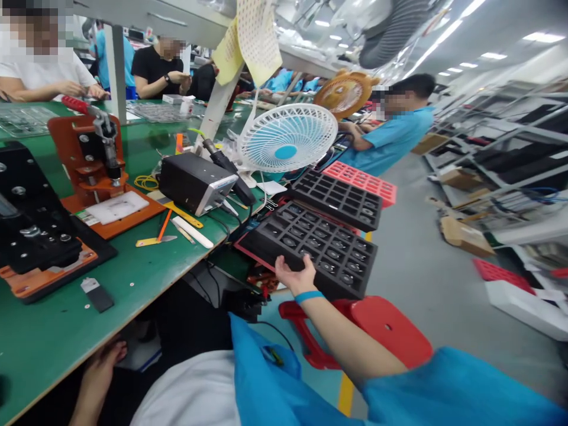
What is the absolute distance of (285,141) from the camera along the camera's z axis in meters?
0.475

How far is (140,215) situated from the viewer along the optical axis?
321mm

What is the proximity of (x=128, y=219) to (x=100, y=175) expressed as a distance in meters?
0.132

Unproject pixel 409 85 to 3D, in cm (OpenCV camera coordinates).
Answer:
(67.2, -102.6, 159.4)

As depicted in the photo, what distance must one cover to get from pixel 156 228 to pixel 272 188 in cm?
45.7

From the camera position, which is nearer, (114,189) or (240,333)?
(114,189)

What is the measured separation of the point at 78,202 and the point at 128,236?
145mm

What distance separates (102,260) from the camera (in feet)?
0.734

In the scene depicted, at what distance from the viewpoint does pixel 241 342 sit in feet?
1.263

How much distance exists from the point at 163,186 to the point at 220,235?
0.719 feet

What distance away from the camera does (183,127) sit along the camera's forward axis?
3.167ft

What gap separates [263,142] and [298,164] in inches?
5.84

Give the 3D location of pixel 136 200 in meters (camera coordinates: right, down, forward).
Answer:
(-0.310, -0.040, 0.329)

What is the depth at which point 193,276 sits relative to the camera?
0.998 metres

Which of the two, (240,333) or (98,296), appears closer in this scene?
(98,296)

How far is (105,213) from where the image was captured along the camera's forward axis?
0.267 meters

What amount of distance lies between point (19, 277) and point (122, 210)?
0.218 meters

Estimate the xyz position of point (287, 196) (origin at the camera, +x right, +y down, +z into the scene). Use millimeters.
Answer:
(11, -103, 953)

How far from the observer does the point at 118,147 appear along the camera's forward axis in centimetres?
23.8

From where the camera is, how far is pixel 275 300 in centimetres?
122.2
